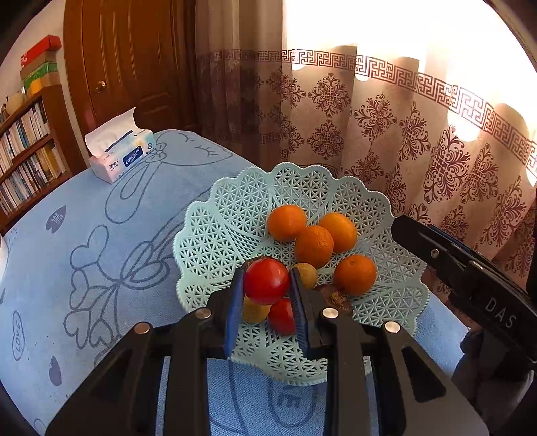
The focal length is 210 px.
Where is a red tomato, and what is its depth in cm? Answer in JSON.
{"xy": [265, 285], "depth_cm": 10.7}
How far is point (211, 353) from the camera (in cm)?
6.5
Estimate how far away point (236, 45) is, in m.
0.61
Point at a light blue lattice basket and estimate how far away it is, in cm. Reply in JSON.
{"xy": [224, 232], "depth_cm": 19.9}
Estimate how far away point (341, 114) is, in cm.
56.6
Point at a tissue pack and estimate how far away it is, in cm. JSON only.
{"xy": [116, 144], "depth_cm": 29.7}
